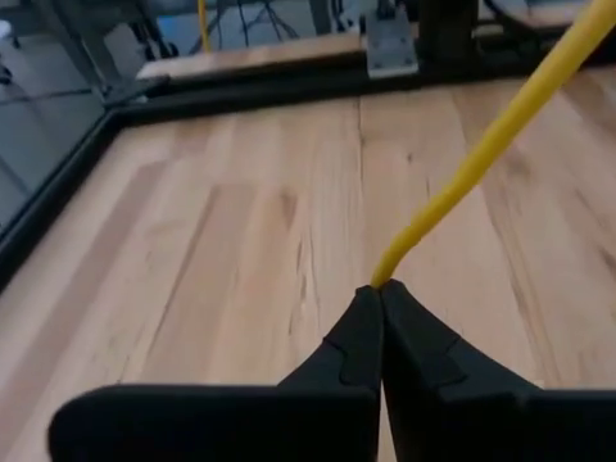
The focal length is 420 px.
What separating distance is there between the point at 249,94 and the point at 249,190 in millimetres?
146

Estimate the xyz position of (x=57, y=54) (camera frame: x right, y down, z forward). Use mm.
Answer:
(-1897, -1340, 3309)

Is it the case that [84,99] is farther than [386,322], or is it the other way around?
[84,99]

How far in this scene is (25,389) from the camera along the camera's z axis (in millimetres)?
259

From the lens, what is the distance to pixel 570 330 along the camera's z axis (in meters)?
0.209

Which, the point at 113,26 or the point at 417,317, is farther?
the point at 113,26

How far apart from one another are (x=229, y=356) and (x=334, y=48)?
16.46 inches

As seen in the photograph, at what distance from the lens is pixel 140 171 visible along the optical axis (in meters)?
0.410

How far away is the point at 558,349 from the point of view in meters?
0.203

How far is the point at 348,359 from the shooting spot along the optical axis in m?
0.065

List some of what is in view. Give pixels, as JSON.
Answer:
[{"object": "yellow cord", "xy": [506, 122]}]

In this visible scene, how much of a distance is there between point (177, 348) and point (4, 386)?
0.108 m

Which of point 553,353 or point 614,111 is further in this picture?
point 614,111

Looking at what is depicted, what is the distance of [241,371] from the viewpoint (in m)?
0.236

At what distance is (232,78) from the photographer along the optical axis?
0.481m

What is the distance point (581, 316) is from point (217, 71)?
17.57 inches

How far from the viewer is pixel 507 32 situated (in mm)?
417

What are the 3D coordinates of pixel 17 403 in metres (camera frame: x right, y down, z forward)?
(-0.168, 0.100, 0.253)
